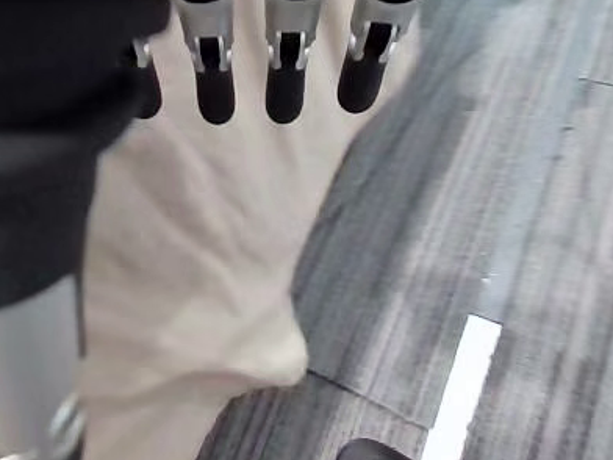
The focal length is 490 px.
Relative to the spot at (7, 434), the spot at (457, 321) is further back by 49 centimetres.
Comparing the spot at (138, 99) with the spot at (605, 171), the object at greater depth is the spot at (605, 171).
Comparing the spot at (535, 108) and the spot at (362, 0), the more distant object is the spot at (535, 108).
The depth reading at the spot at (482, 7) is 71 centimetres.
